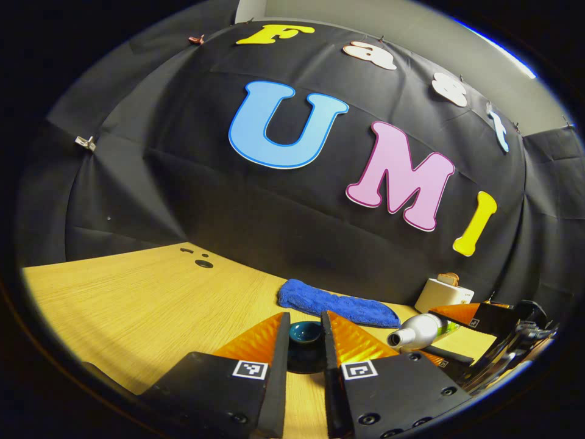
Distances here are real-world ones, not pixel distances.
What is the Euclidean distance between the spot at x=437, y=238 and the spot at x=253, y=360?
701 mm
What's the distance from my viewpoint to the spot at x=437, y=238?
539 mm
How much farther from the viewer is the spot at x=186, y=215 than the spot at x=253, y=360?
506 mm
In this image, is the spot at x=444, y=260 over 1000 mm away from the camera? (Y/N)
N
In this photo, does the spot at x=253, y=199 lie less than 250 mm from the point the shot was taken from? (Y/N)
N
